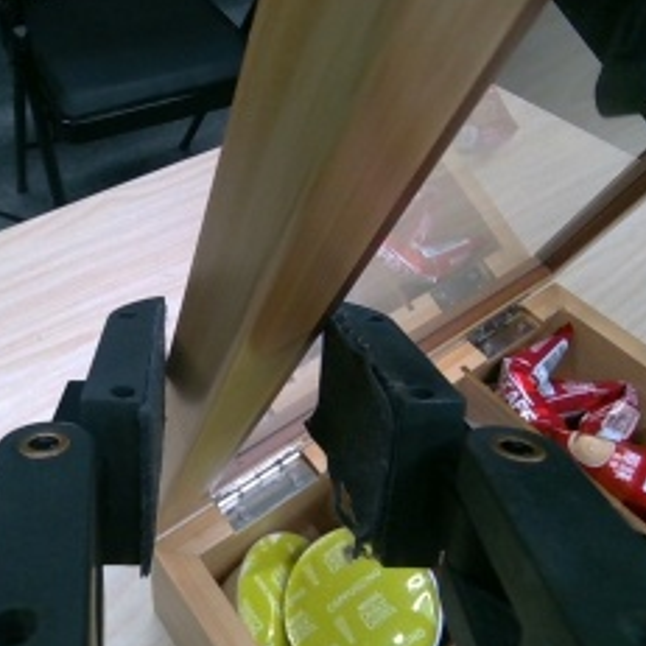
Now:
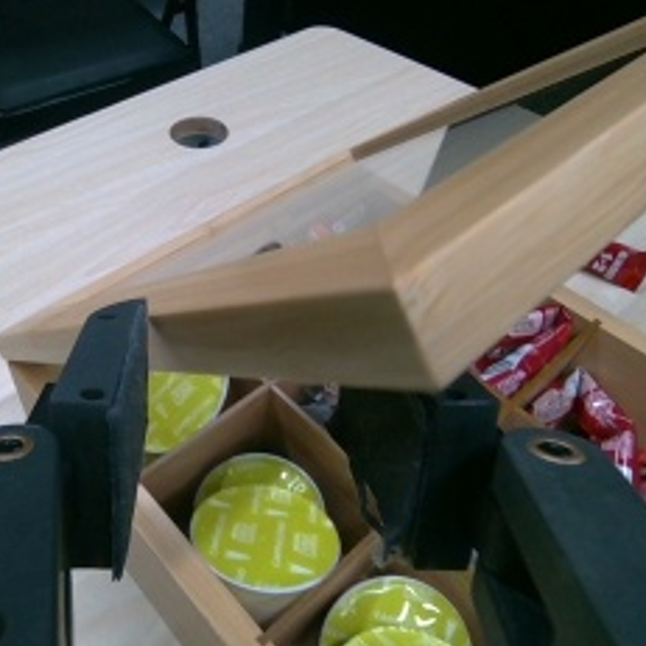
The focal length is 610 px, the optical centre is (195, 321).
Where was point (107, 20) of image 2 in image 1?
[184, 25]
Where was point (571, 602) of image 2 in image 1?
on the gripper
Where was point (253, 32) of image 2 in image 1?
hidden
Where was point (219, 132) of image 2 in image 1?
hidden
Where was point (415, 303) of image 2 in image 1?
moved
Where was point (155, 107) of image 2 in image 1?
hidden
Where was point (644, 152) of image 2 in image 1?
out of view
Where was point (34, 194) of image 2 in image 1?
[134, 255]
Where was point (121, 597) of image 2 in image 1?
out of view
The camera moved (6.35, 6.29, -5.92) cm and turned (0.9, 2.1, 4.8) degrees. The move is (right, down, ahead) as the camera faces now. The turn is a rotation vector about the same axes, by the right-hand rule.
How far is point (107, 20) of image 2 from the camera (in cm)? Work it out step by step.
In image 1: (184, 25)
Lens distortion: small
With the camera's turn undone = (184, 25) rotated by (-0.9, -2.1, -4.8) degrees = (138, 39)
Shift in x = 138 - 107 = 31 px
Pixels from centre = 138 - 195 = -57 px
Depth = (focal length · move right - pixels from centre · move ahead) / shift = (610 · 6.35 - (-57) · (-5.92)) / 31 = (3873.5 - 337.44) / 31 = 3536.06 / 31 = 114.1 cm
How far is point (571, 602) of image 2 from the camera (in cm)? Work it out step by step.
In image 1: it moves with the camera, so can't triangulate
Depth ≈ 5.2 cm
